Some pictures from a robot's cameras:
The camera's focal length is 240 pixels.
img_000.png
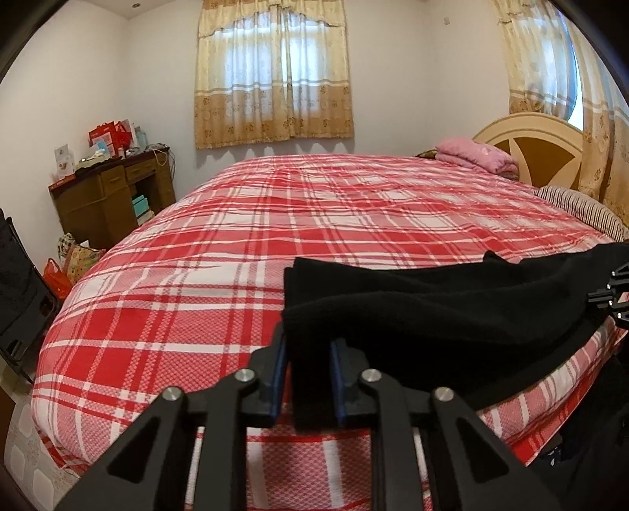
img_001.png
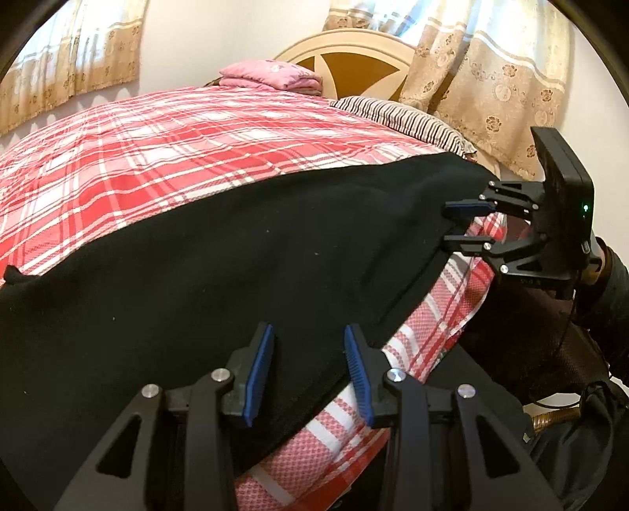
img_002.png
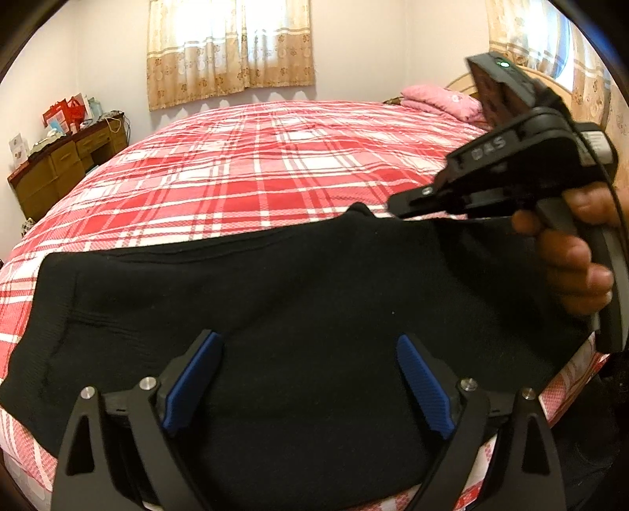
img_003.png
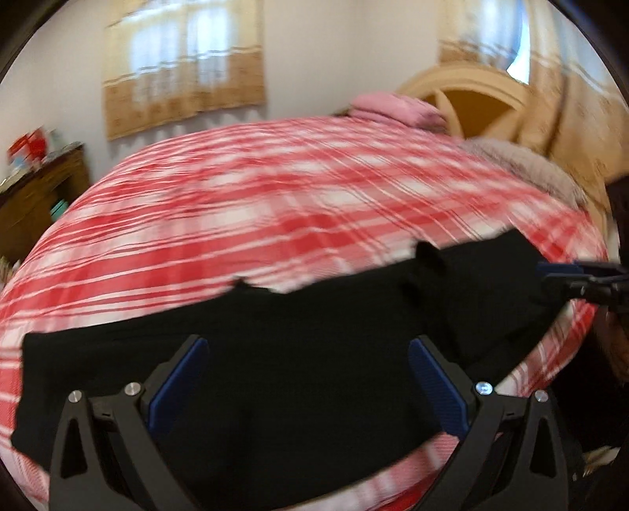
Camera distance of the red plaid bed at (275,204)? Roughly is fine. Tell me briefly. It's about 12 in away.
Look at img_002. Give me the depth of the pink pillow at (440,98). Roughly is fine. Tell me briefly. About 37 in from the camera.
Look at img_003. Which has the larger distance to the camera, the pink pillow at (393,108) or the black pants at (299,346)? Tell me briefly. Farther: the pink pillow
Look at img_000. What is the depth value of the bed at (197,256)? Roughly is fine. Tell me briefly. 9 in, roughly.
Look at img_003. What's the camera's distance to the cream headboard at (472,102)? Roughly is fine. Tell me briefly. Approximately 34 in.
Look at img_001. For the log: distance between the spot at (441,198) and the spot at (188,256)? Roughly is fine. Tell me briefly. Estimated: 10 in.
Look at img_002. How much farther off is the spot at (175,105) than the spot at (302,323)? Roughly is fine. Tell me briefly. Close to 54 in.
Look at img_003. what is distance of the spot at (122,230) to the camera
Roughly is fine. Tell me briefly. The spot at (122,230) sits about 11 in away.
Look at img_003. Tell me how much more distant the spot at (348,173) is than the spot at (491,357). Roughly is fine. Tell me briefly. 11 in behind.
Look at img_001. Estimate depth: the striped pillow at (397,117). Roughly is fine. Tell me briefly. I'd estimate 29 in.
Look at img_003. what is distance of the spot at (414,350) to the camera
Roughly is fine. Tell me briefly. 4 in or so.
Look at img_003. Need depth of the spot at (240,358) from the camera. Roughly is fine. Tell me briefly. The spot at (240,358) sits about 6 in away.
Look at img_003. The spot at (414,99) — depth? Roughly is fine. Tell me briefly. It's roughly 41 in from the lens.
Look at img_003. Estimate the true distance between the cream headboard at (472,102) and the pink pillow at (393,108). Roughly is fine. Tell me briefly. Around 20 in.
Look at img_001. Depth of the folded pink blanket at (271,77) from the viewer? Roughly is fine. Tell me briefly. Maybe 36 in.
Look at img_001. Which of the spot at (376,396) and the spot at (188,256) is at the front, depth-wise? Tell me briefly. The spot at (376,396) is nearer the lens.
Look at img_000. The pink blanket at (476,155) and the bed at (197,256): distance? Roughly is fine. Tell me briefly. It comes to 61 in.
